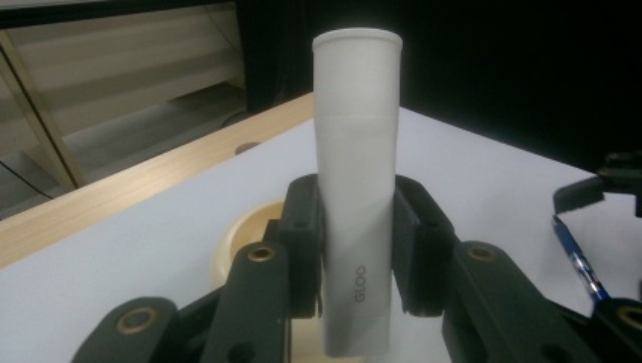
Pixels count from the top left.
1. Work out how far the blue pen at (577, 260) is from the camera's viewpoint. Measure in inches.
Roughly 12.2 inches.
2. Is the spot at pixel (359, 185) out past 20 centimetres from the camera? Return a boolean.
False
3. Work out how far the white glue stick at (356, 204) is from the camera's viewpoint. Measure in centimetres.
Roughly 8.8 centimetres.
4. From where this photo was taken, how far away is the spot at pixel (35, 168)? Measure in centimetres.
Roughly 142.3 centimetres.
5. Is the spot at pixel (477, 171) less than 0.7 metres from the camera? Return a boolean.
True
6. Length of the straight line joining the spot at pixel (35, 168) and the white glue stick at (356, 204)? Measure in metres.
Roughly 1.835 metres.
